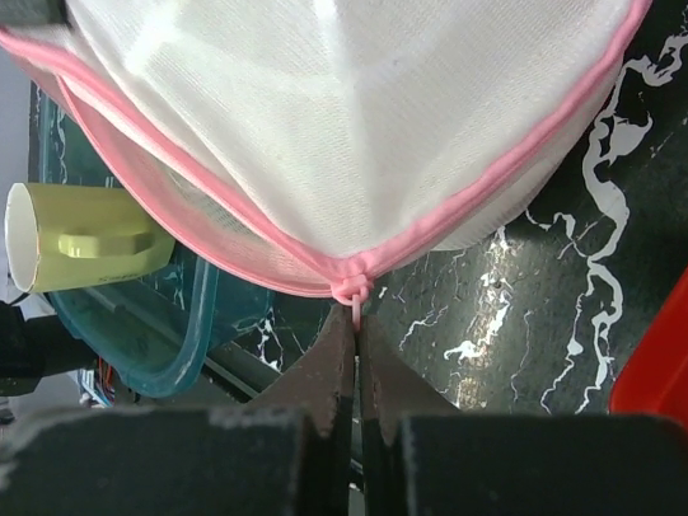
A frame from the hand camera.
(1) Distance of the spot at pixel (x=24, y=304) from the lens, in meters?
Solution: Roughly 0.703 m from the viewpoint.
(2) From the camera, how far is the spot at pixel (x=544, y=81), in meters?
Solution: Depth: 0.114 m.
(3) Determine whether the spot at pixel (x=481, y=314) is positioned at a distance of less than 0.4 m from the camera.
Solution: yes
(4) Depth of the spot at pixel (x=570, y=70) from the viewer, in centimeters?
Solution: The depth is 11.2 cm.
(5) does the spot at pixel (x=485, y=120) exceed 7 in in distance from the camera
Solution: no
